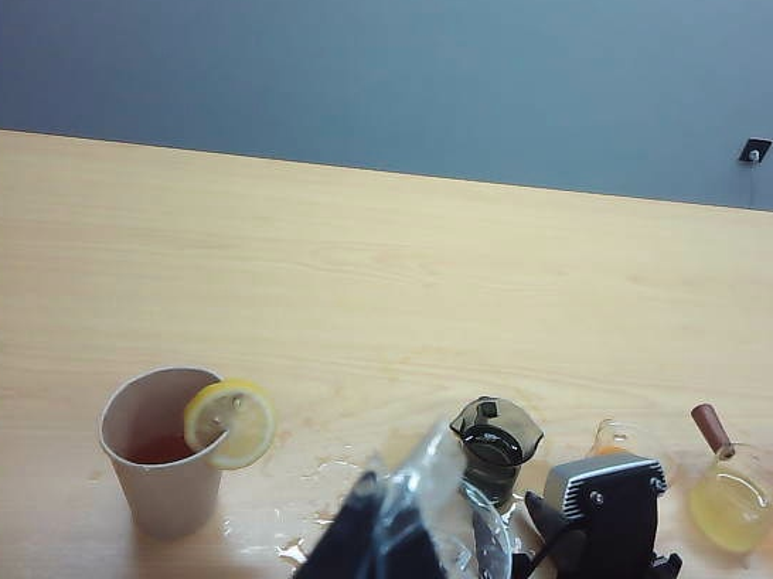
<question>How far left/right must the TCP travel to sit in line with the lemon slice? A rough figure will do.</question>
<answer>left 12 centimetres</answer>
<question>How far across, left or right, is the tan paper cup from the jaws? A rough figure will do.</question>
<answer>left 15 centimetres</answer>
<question>Would the gripper still be short of the tan paper cup after advancing 40 centimetres in the direction it points? Reply YES or NO.</question>
<answer>NO</answer>
<question>What is the forward (approach-axis) distance from the jaw tips to the lemon slice? A rough figure will do.</question>
<answer>22 centimetres</answer>
